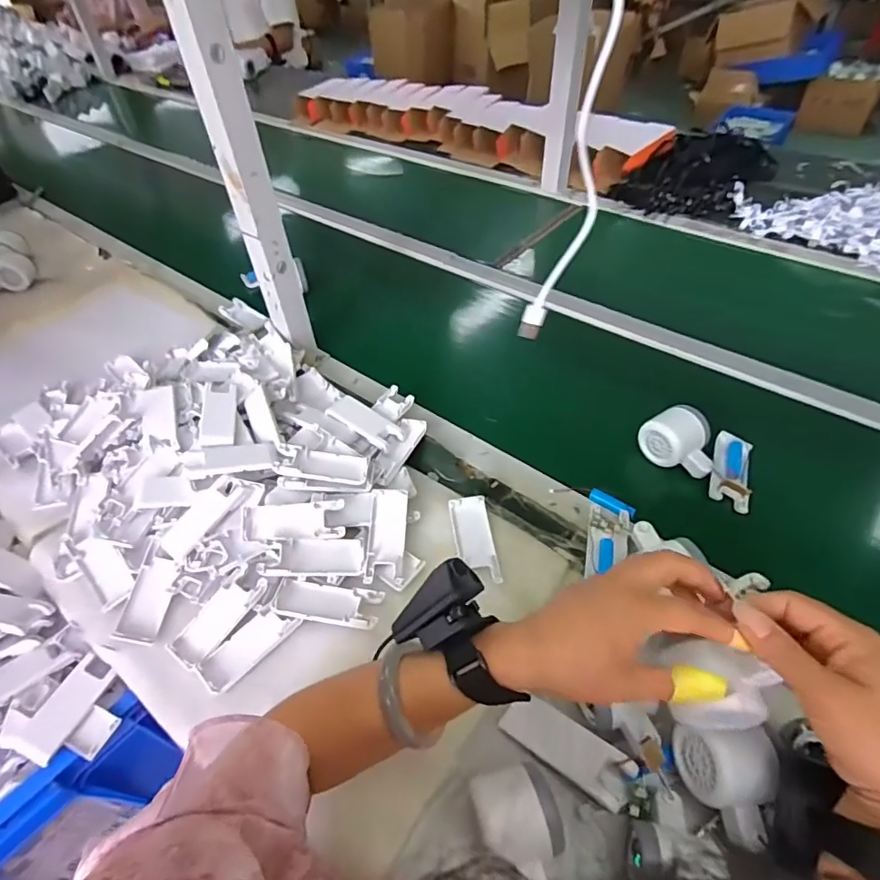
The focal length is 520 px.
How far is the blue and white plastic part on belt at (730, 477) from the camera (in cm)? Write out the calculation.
Edges: (743, 439), (734, 511)
Real span ≈ 8.2 cm
Apparent span = √((743 − 734)² + (511 − 439)²) = 73 px
Depth = focal length × real span ÷ apparent span = 520 × 8.2 ÷ 73 = 58.4 cm
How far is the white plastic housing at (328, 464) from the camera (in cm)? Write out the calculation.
Edges: (282, 462), (368, 472)
Real span ≈ 10.0 cm
Apparent span = √((368 − 282)² + (472 − 462)²) = 87 px
Depth = focal length × real span ÷ apparent span = 520 × 10.0 ÷ 87 = 59.8 cm
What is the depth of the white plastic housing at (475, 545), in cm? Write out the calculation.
Edges: (473, 496), (494, 583)
Real span ≈ 9.4 cm
Apparent span = √((494 − 473)² + (583 − 496)²) = 89 px
Depth = focal length × real span ÷ apparent span = 520 × 9.4 ÷ 89 = 54.9 cm
